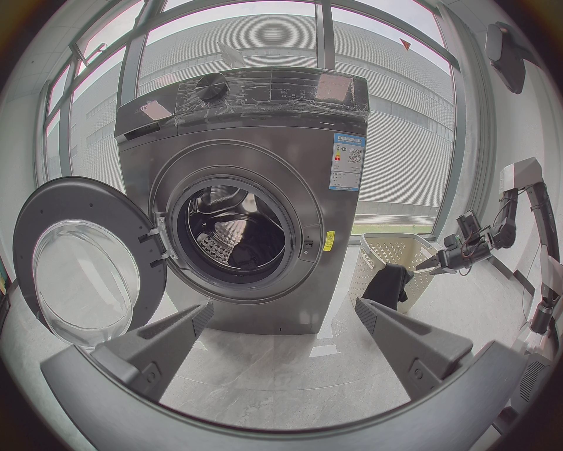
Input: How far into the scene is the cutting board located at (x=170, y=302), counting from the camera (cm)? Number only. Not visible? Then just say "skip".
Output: skip
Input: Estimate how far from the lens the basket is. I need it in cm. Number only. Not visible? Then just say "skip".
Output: 69
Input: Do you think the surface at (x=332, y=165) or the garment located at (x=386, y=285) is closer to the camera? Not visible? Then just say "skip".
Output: surface at (x=332, y=165)
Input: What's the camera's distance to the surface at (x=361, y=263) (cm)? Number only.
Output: 62
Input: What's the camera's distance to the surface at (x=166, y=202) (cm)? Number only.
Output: 32
